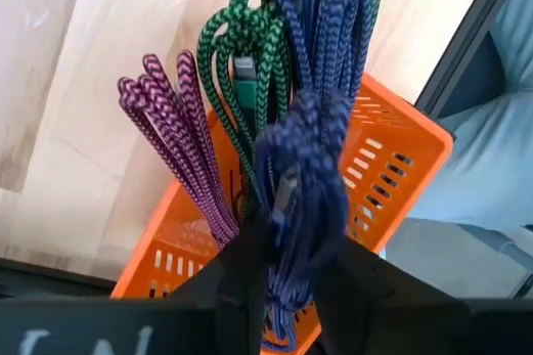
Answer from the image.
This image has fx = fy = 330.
Forward distance along the gripper's pointing direction, fingertips to the orange basket near 397,146? 7.6 centimetres
Work out how much the end effector should move sideways and vertically to point at the orange basket near 397,146. 6.4 centimetres right / 1.0 centimetres up
